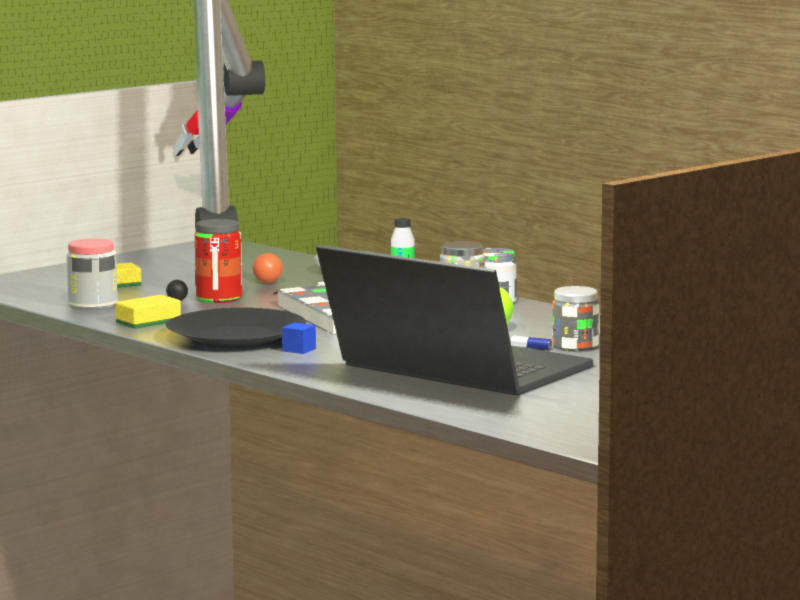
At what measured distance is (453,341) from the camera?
3292 millimetres

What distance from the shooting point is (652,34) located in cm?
669.5

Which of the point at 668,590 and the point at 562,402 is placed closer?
the point at 668,590

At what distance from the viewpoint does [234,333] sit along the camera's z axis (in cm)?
365.9

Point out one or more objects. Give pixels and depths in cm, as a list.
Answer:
- laptop (431,323): 330.0 cm
- sponge (147,311): 372.5 cm

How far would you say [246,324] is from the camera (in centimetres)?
371.8

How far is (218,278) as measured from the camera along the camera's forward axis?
3.895 meters

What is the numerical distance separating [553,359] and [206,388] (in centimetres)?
131.6

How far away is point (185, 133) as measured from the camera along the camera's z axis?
423.4 cm

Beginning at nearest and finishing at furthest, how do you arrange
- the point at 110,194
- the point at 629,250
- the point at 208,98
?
the point at 629,250 < the point at 208,98 < the point at 110,194

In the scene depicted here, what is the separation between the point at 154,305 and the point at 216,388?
0.884 m

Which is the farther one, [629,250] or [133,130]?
[133,130]

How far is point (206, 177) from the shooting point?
13.111 ft

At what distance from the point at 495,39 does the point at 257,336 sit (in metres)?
3.786

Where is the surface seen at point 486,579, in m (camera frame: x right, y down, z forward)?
(0.202, 0.653, 5.074)

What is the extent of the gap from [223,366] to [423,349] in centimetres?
34.9

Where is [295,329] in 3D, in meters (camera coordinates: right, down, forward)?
(-0.170, 0.048, 3.530)

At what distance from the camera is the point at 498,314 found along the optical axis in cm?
320.9
